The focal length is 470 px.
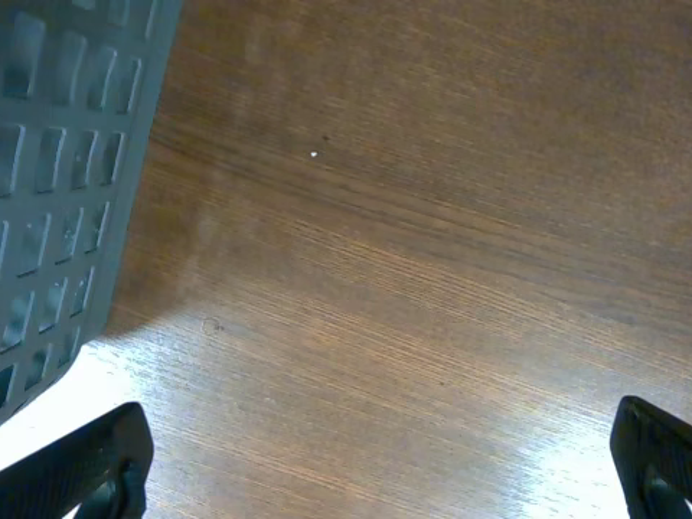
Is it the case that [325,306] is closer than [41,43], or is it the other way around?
[41,43]

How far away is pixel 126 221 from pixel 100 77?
103 mm

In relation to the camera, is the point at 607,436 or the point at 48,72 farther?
the point at 607,436

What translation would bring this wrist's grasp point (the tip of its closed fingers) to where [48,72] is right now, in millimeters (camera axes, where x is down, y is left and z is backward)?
(-102, 115, -83)

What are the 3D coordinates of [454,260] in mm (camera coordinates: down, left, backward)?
(0, -65, -273)

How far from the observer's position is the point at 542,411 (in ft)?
0.92

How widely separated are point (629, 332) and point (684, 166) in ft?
0.32

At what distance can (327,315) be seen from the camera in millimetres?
292

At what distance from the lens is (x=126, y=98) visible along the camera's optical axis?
23.9 cm

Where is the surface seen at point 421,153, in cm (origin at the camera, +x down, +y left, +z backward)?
(-6.0, -4.4, -26.5)

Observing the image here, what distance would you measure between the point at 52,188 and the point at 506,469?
291 mm

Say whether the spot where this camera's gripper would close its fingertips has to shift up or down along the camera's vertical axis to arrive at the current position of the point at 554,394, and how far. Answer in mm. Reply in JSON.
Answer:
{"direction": "down", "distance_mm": 49}

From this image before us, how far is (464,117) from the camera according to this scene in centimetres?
25.8

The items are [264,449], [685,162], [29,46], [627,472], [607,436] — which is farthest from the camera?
[264,449]

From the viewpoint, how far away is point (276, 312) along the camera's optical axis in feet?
0.98

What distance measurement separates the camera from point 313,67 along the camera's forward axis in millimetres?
267

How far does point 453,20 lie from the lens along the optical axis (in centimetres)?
25.0

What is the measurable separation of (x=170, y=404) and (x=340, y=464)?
0.12m

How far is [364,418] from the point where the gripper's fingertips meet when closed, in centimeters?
21.7

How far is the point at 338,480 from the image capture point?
1.024 feet

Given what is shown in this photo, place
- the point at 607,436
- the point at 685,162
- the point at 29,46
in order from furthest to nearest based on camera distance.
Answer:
the point at 607,436, the point at 685,162, the point at 29,46

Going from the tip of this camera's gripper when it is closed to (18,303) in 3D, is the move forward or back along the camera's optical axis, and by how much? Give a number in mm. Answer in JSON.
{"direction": "forward", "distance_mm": 113}

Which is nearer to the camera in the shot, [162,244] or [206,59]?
[206,59]

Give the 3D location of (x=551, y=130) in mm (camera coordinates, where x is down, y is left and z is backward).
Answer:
(-72, -114, -251)

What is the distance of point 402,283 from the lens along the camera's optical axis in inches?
11.04

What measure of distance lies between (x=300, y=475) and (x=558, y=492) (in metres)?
0.17

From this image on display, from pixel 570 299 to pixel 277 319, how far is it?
178 millimetres
